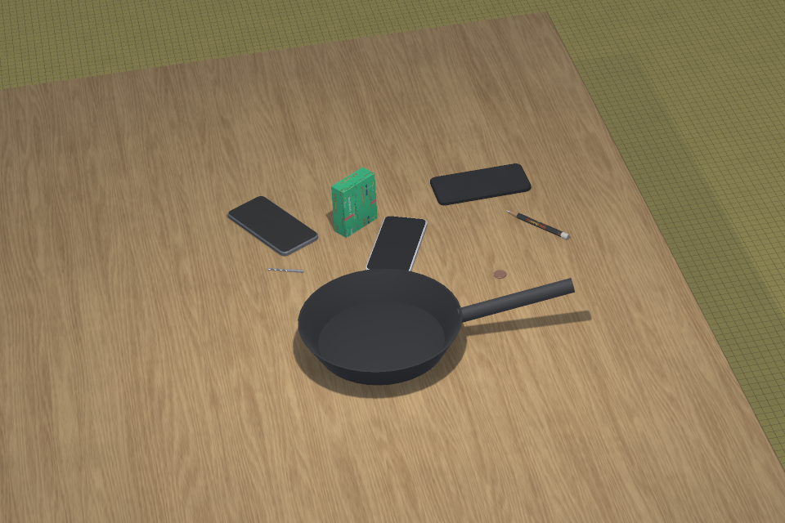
### Depth reading at the phone at <397, 243> (feet)? Leave out the unit.
11

### Depth reading at the pencil at <540, 225> (feet)? Leave out the unit.
11

### Depth reading at the pan at <394, 322> (feet)? Leave out the unit.
10

### Depth reading at the spot at <419, 374> (feet)? Leave out the unit.
10

### Depth reading at the spot at <40, 457> (feet)? Leave out the unit.
10

### Depth reading at the spot at <378, 381> (feet)? Leave out the unit.
10

### What's the distance to the spot at <288, 214> from the camera position (feet)? Leave out the unit.
11

